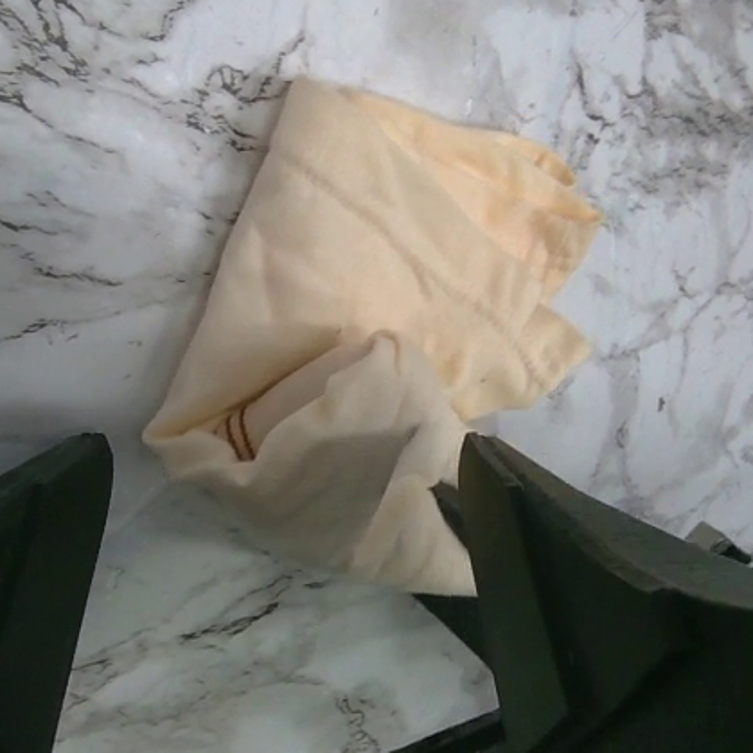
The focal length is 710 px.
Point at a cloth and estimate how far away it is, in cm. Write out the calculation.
Pixel: (405, 241)
Opposite edges: (295, 559), (477, 130)
Apparent size = √((477 − 295)² + (559 − 130)²) = 466 px
Real size ≈ 11.9 cm
Distance from the camera = focal length × real size ÷ apparent size = 710 × 11.9 ÷ 466 = 18.1 cm
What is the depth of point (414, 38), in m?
0.178
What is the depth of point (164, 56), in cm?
14.1
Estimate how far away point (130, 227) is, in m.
0.146
